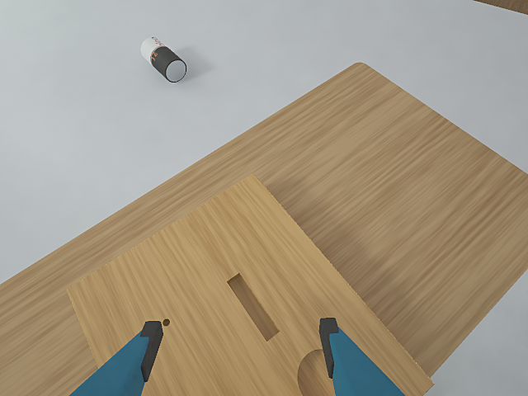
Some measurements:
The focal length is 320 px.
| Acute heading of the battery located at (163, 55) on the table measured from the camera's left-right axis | 49 degrees |
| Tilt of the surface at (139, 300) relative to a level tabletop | 0 degrees |
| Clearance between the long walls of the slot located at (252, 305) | 10 mm |
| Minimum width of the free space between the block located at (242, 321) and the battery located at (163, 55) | 160 mm |
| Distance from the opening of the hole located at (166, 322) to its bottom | 6 mm |
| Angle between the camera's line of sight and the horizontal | 61 degrees |
